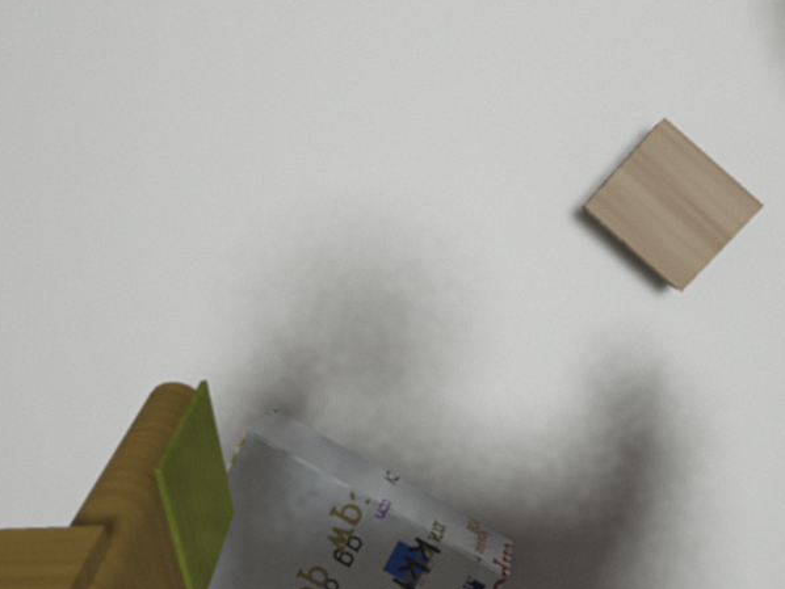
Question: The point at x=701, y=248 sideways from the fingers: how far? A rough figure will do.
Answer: Right: 54 millimeters.

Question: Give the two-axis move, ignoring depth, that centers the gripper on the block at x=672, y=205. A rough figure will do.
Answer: Right: 47 millimeters, up: 2 millimeters.

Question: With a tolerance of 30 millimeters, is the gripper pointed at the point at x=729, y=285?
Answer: No.

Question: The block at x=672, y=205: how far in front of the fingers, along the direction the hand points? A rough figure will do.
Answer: 89 millimeters.

